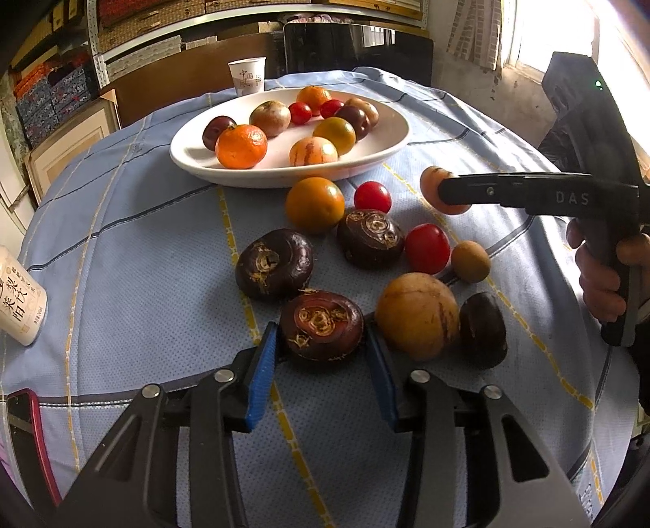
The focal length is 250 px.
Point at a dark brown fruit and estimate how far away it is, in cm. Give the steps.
Position in the image: (274, 268)
Opposite edges: (236, 264), (313, 264)
Size in pixels = 313 − 236 = 77 px
Real size ≈ 4.3 cm
Depth = focal length × real size / size in pixels = 250 × 4.3 / 77 = 14.0 cm
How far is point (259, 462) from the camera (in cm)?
8.8
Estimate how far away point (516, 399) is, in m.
0.095
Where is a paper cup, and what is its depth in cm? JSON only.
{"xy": [247, 72], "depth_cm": 34.1}
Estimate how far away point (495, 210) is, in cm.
19.9
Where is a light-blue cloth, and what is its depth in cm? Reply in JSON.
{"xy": [132, 244], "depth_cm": 16.8}
